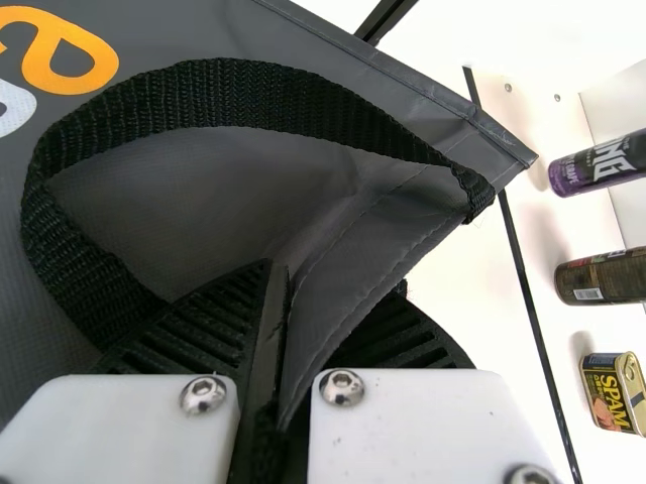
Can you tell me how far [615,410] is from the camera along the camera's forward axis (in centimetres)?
49.0

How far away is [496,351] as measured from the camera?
17.80 inches

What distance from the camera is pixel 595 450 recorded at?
497mm

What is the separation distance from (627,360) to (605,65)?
0.459 metres

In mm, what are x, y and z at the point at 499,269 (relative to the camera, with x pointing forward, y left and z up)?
(488, -219, -42)

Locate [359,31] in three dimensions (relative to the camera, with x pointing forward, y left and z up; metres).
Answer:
(0.440, -0.041, 0.230)

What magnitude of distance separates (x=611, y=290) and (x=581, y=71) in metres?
0.380

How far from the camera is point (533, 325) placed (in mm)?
496

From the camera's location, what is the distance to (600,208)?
648 millimetres

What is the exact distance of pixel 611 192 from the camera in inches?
26.51

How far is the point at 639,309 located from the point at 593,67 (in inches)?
15.72

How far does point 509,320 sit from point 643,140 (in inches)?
10.25

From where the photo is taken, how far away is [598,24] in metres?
0.512

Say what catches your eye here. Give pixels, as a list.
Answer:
- bag (384, 217)

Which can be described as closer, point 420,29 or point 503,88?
point 420,29

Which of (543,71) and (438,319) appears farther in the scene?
(543,71)

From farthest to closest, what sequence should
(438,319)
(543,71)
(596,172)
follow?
(543,71), (596,172), (438,319)

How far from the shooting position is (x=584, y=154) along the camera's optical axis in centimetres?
52.4
